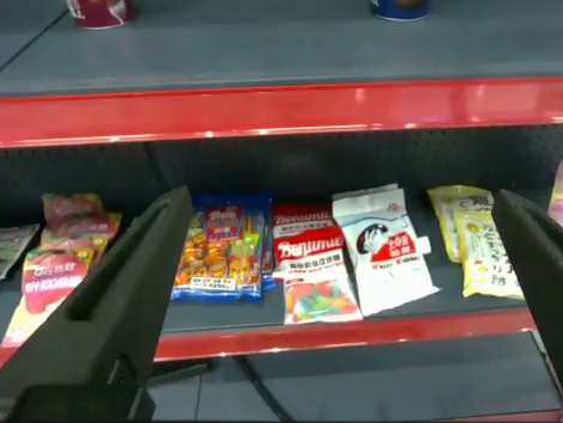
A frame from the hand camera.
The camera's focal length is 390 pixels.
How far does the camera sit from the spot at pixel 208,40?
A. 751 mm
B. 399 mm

B.

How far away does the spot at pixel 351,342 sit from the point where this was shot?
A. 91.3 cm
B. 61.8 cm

B.

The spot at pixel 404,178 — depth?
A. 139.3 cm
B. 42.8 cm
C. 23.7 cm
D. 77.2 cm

D.

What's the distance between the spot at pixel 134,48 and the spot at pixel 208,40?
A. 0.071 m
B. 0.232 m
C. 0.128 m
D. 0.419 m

A.

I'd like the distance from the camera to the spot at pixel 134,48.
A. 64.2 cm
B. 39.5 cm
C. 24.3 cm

B.

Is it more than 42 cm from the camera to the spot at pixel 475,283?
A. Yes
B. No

A.

